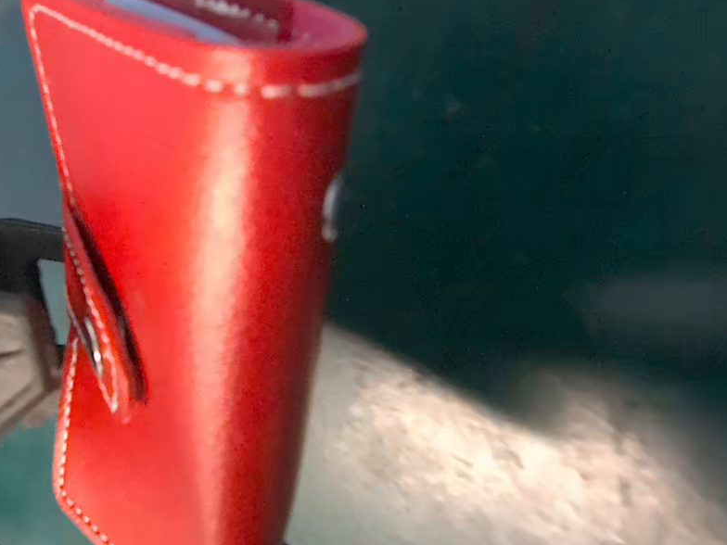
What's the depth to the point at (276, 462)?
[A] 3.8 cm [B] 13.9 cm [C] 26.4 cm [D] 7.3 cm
[D]
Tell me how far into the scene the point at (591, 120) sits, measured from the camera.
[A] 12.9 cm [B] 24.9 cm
[A]
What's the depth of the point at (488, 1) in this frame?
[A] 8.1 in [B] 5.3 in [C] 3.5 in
[B]
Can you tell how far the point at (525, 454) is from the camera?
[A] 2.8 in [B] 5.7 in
[B]
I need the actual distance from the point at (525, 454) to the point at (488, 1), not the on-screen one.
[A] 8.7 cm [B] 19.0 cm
[A]
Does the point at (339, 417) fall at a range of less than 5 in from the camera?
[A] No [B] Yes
[A]
